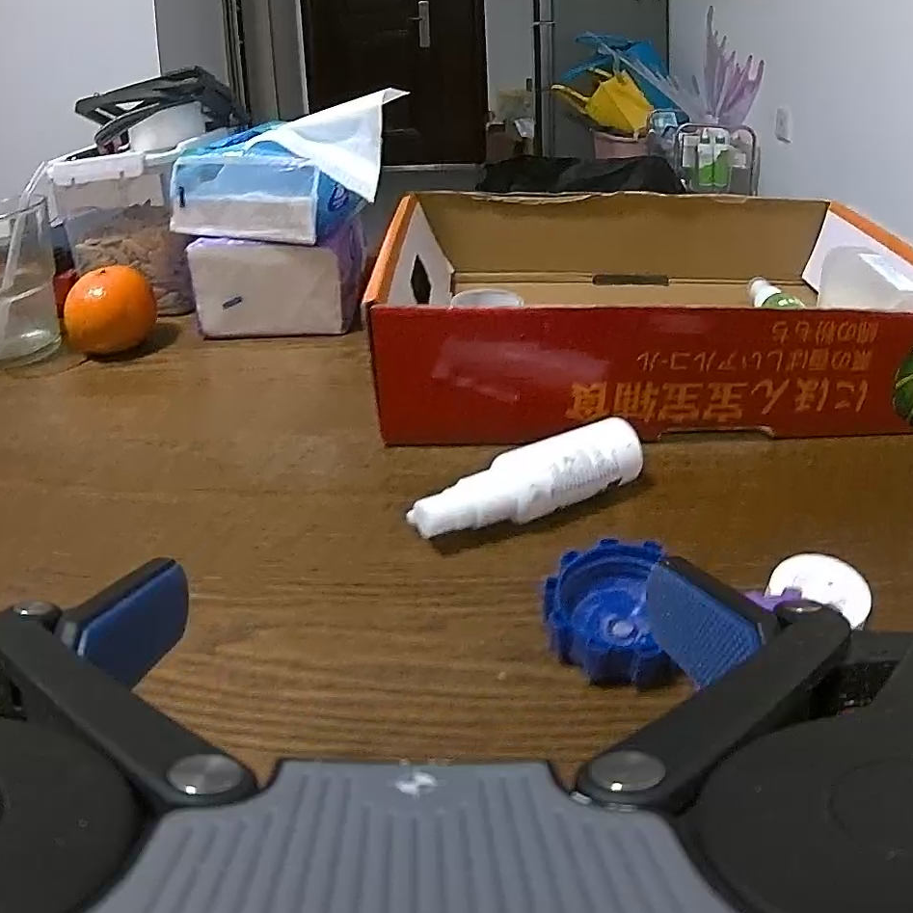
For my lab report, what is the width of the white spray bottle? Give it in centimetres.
3.0
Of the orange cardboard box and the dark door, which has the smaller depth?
orange cardboard box
